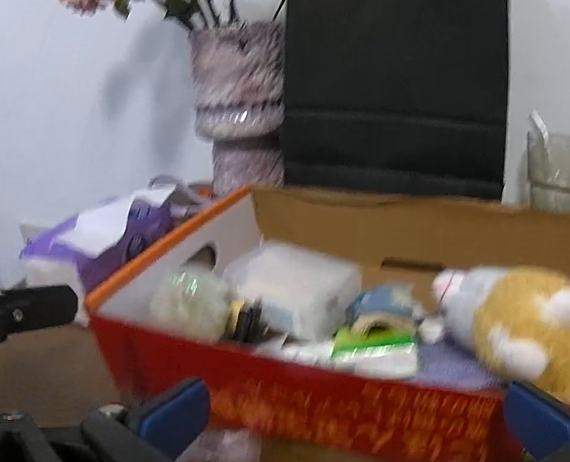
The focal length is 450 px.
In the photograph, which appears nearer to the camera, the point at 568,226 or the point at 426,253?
the point at 568,226

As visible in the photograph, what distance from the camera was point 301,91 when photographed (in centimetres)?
50.8

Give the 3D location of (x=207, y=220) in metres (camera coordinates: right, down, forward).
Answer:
(-0.066, -0.010, 0.386)

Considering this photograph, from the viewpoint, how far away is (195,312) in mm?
279

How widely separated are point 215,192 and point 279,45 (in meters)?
0.22

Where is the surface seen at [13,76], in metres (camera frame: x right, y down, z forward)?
(-0.731, -0.419, 0.992)

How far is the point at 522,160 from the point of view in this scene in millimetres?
513

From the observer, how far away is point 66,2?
45.5cm

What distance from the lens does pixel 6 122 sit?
42.23 inches

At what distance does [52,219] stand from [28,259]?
82.1 cm

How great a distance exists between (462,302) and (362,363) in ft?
0.23

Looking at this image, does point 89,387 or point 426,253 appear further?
point 426,253

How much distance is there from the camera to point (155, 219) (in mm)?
430

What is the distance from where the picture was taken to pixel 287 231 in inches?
17.76

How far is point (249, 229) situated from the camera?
446 mm

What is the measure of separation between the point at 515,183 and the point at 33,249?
0.56 meters

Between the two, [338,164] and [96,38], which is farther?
[96,38]
